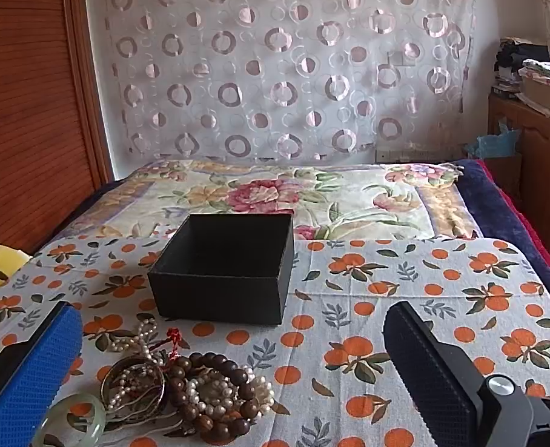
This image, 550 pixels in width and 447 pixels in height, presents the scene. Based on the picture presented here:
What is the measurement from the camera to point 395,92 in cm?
203.4

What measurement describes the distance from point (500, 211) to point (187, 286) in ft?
3.606

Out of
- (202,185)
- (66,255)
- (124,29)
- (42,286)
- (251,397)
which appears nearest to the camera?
(251,397)

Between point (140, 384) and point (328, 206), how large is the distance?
1000 millimetres

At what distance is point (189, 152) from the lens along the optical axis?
2.346 metres

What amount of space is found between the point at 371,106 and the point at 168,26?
1.330 meters

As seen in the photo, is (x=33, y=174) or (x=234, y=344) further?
(x=33, y=174)

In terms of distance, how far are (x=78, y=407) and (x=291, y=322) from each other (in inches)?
8.36

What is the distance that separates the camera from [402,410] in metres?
0.247

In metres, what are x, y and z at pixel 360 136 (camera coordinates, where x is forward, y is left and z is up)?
(2.192, -0.528, 0.520)

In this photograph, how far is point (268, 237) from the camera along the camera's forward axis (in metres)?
0.440

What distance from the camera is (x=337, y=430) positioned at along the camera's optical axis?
24.0cm

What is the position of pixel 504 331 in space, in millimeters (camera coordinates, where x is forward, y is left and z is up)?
(299, -223, -105)

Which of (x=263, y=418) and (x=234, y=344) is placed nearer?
(x=263, y=418)

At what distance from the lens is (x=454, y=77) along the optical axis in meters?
1.921

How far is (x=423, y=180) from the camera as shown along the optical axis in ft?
4.401

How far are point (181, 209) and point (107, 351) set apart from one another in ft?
3.171

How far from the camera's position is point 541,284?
34.6cm

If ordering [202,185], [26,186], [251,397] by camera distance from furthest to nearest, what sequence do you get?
[202,185] > [26,186] > [251,397]

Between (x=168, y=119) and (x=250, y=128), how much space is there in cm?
54.2

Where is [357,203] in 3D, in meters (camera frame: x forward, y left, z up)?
(1.216, -0.274, 0.065)

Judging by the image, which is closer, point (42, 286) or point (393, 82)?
point (42, 286)

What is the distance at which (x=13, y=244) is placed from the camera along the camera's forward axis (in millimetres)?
949
